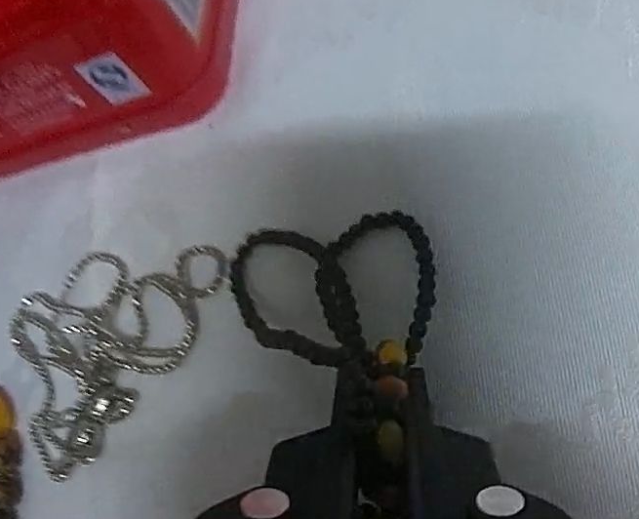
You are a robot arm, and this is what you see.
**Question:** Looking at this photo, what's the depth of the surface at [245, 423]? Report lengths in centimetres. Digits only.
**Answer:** 14.2

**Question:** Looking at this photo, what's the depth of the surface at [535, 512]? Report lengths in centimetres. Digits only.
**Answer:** 7.4

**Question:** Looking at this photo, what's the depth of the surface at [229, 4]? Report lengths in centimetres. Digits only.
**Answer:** 18.8

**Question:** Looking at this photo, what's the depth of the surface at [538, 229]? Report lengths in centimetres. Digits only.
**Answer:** 13.3

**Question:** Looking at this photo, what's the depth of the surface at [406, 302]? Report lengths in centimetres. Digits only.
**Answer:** 13.8

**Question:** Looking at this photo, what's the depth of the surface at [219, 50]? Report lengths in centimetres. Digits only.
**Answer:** 17.8

